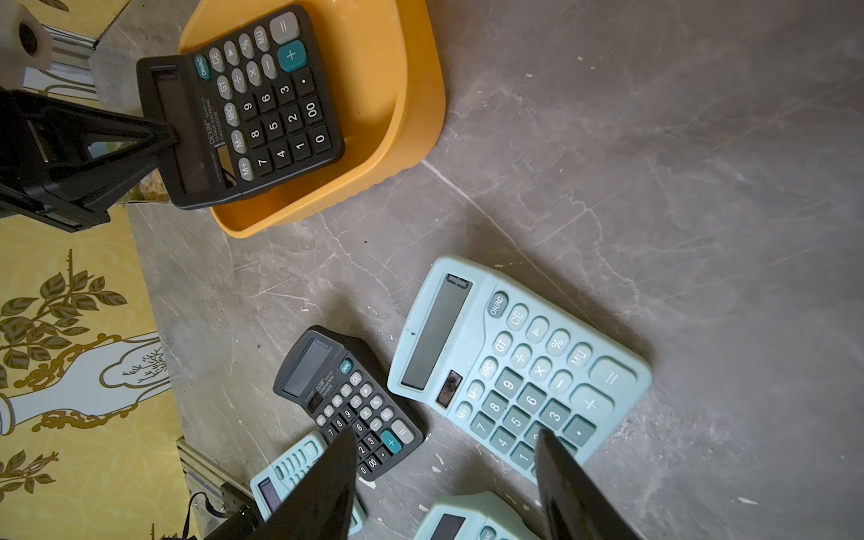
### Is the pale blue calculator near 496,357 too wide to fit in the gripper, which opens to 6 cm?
yes

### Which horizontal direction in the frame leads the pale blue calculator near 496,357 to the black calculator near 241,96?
left

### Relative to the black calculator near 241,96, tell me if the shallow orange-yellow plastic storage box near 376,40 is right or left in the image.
right

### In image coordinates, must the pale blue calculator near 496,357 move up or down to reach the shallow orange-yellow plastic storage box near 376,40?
up

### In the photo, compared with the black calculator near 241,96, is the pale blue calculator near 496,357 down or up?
down

